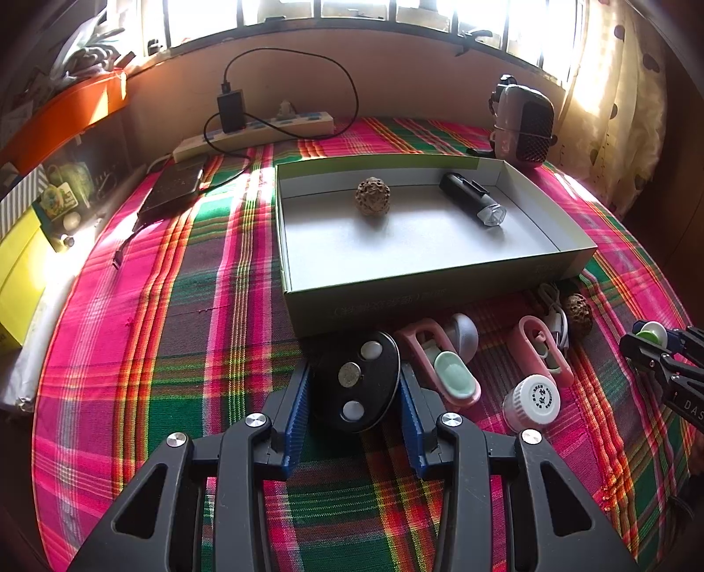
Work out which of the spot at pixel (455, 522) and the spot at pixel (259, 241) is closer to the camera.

the spot at pixel (455, 522)

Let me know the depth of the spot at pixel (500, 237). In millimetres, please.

~200 millimetres

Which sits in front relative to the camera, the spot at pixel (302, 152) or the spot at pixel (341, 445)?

the spot at pixel (341, 445)

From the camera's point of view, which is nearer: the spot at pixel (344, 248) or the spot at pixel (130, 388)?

the spot at pixel (130, 388)

